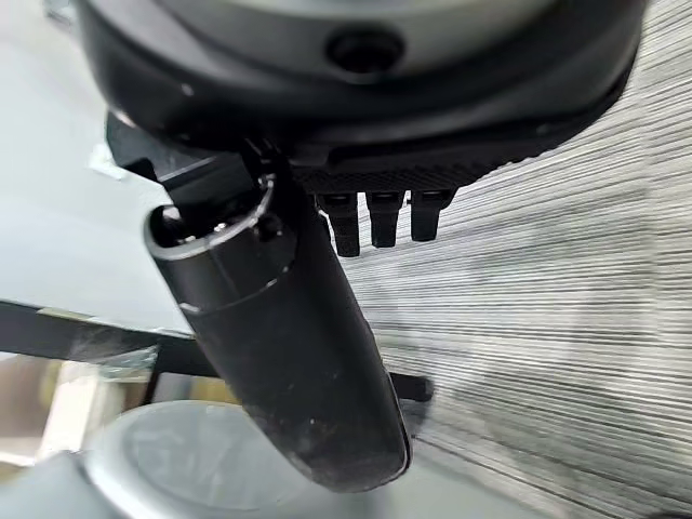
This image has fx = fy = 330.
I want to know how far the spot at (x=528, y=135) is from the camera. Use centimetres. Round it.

5 centimeters

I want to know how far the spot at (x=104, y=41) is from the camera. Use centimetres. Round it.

4 centimeters

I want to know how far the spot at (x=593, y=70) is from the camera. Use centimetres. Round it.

5 centimeters

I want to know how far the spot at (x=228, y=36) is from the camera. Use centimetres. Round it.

4 centimeters

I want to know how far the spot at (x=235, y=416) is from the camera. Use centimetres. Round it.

13 centimeters

